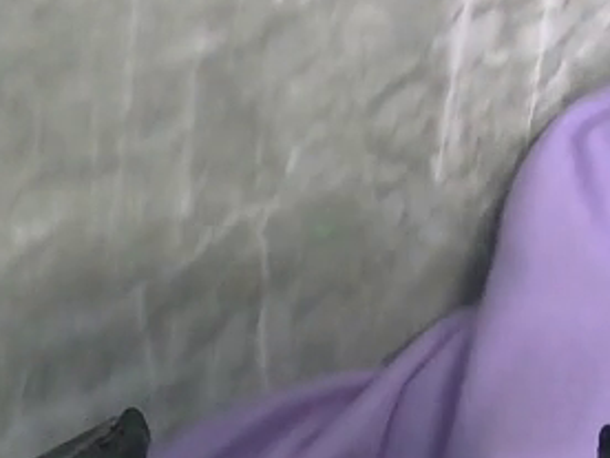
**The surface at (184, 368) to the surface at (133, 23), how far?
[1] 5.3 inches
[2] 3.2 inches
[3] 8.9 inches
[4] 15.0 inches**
2

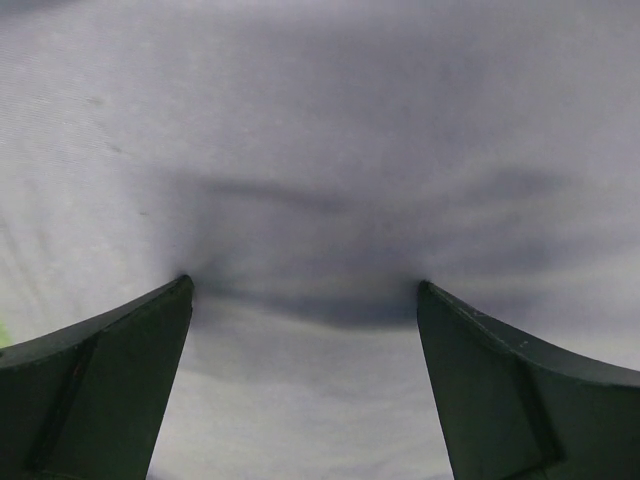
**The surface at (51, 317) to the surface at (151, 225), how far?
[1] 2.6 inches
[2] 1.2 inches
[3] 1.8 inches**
1

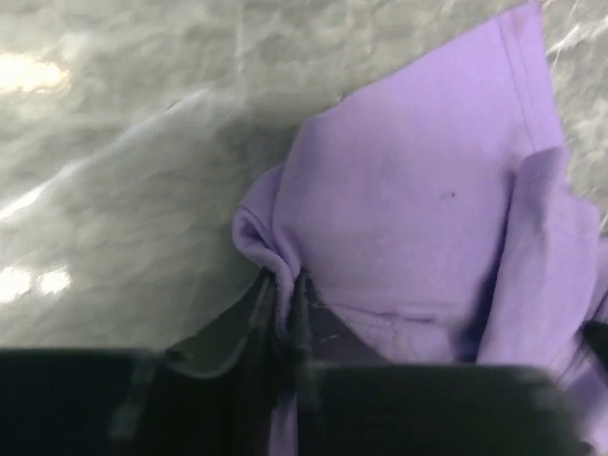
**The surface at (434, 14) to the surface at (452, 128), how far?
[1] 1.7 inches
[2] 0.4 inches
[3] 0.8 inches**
1

